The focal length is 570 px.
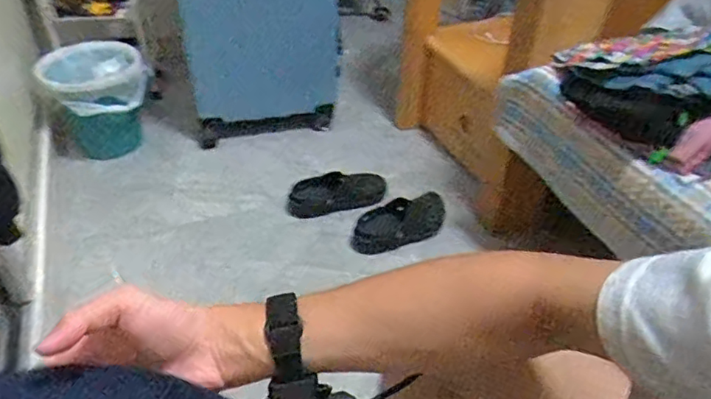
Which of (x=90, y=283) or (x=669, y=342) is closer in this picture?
(x=669, y=342)

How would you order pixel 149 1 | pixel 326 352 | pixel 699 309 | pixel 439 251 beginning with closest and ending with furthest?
pixel 699 309 → pixel 326 352 → pixel 439 251 → pixel 149 1

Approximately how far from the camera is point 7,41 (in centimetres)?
163.0

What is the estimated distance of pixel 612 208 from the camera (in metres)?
0.924

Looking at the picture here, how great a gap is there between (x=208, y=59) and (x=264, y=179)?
1.391ft

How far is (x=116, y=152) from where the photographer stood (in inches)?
63.62

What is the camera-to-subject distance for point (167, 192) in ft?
4.574

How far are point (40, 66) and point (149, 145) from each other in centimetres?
38.3

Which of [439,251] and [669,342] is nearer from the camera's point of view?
[669,342]

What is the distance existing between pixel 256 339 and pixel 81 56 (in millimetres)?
1400

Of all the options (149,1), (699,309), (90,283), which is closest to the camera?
(699,309)

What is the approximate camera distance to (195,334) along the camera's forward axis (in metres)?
0.397

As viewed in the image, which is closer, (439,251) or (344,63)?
(439,251)

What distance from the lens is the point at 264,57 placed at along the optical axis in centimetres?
160.7

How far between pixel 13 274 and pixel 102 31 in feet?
3.105

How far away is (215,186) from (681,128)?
998 mm

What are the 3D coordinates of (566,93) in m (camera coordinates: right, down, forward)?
(0.364, -0.184, 0.998)

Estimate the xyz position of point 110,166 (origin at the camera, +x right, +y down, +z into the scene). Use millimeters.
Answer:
(-650, -87, 1492)

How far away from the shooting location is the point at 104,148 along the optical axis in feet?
5.282

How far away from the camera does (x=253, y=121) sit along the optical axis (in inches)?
66.86

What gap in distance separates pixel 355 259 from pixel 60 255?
620 mm

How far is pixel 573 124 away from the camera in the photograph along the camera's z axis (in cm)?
98.3

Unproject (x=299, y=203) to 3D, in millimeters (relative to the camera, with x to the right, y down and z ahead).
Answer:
(-132, 9, 1331)
